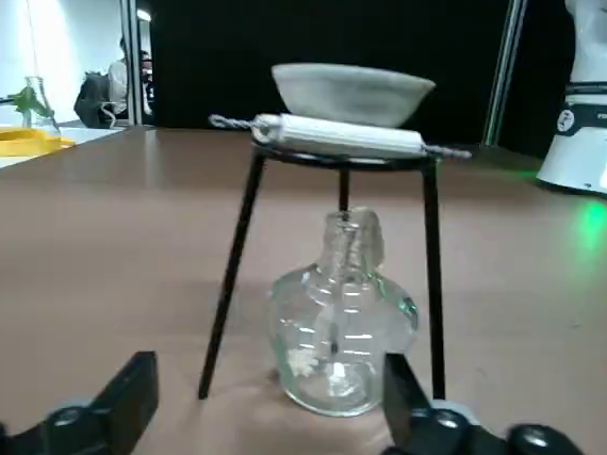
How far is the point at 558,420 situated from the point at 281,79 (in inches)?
8.30

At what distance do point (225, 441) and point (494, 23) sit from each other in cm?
139.2

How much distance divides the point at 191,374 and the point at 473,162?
961 mm

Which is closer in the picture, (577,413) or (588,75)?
(577,413)

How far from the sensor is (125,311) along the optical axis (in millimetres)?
274

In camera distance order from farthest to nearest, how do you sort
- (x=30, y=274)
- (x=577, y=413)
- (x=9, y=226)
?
1. (x=9, y=226)
2. (x=30, y=274)
3. (x=577, y=413)

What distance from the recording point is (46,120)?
1.031m

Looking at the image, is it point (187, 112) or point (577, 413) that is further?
point (187, 112)

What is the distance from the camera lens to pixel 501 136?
4.391 feet

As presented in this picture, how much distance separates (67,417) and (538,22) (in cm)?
140.6

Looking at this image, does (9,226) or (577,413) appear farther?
(9,226)

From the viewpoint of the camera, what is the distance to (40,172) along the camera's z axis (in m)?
0.640

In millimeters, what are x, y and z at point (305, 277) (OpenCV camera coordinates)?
(1, 23, 191)

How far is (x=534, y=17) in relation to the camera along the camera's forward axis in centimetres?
116.5

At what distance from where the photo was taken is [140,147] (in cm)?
92.9

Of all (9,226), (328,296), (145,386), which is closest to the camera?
(145,386)

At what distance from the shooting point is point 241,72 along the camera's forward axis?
125.9 centimetres

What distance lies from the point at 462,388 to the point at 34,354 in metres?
0.237

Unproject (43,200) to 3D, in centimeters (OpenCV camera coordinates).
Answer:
(-31.9, -3.3, 49.6)

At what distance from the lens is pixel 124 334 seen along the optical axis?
0.250 metres

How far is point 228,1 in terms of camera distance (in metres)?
1.192

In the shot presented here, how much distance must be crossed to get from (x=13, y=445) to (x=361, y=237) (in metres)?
0.134

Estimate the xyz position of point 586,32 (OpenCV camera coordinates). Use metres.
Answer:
(0.480, -0.331, 0.706)
